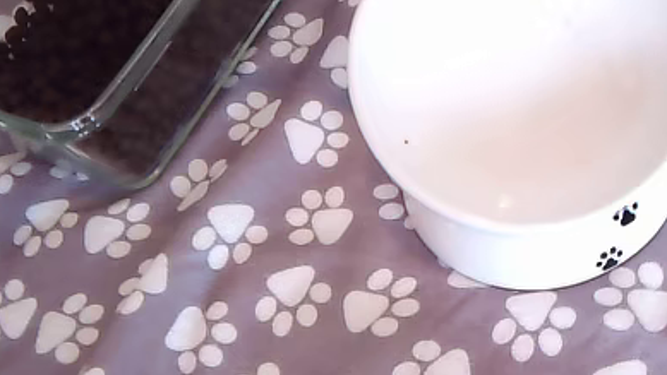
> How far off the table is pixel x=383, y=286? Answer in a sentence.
Its height is 0.0 cm.
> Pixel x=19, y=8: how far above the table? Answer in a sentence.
It's 4.2 cm up.
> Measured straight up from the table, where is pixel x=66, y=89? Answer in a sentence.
It's 4.1 cm up.
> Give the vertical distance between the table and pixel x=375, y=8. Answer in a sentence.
Its height is 8.4 cm.
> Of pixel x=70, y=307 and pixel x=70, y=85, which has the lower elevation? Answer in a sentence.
Pixel x=70, y=307 is lower.
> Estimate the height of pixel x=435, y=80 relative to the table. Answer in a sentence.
It's 5.0 cm up.
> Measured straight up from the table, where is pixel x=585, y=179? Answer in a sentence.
It's 4.0 cm up.
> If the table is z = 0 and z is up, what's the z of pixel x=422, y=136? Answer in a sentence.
Its height is 4.6 cm.
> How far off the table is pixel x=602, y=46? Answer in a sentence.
It's 4.4 cm up.
